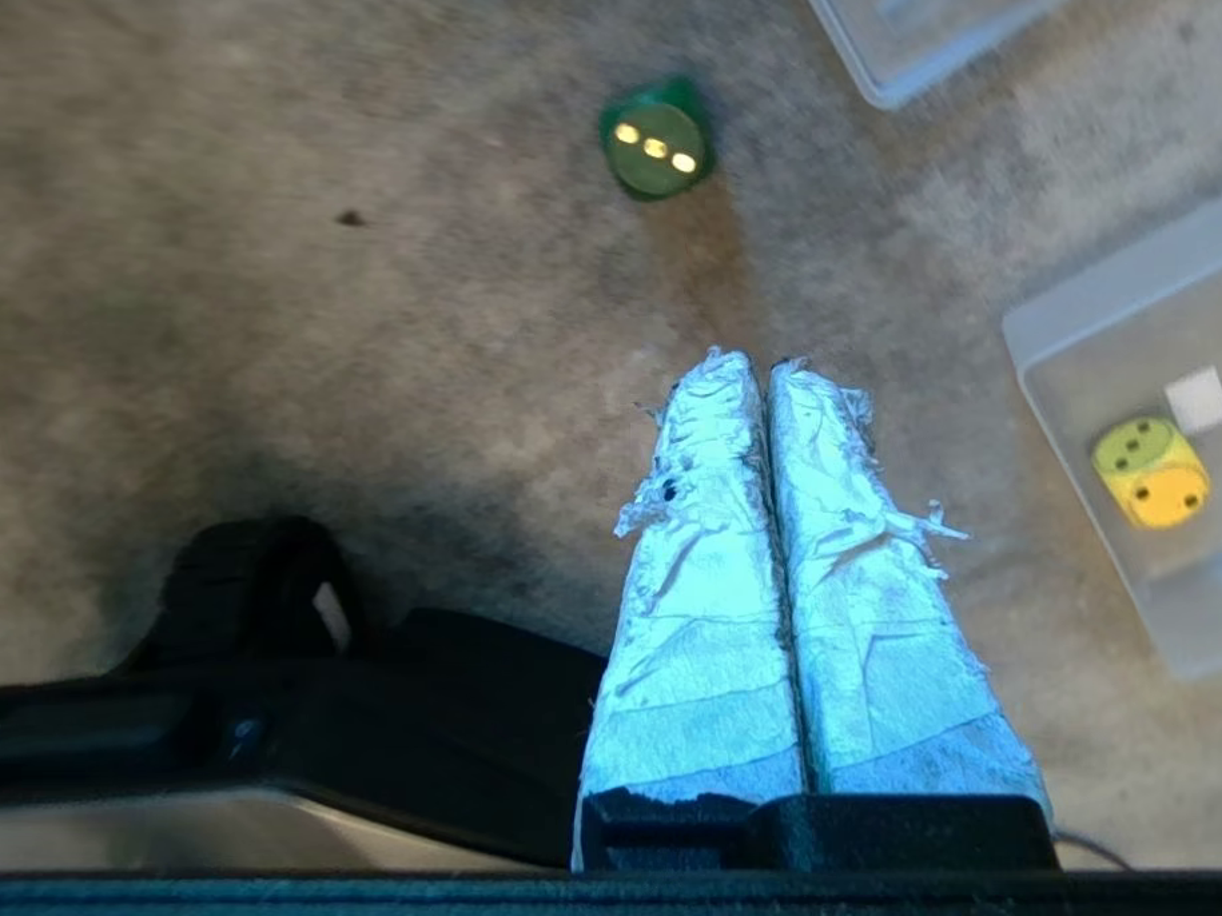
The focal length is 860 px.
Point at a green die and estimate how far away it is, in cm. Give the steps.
Location: (657, 146)
Edge pixels: (640, 88), (673, 193)
Span in pixels = sqrt((673 - 640)^2 + (193 - 88)^2) = 110 px
True span ≈ 5.1 cm
Distance = focal length * true span / span in pixels = 860 * 5.1 / 110 = 39.9 cm
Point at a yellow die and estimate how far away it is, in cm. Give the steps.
Location: (1149, 466)
Edge pixels: (1121, 424), (1184, 521)
Span in pixels = sqrt((1184 - 1121)^2 + (521 - 424)^2) = 116 px
True span ≈ 6.7 cm
Distance = focal length * true span / span in pixels = 860 * 6.7 / 116 = 49.7 cm
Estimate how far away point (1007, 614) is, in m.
0.61
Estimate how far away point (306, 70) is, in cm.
44.9
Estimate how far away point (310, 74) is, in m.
0.45
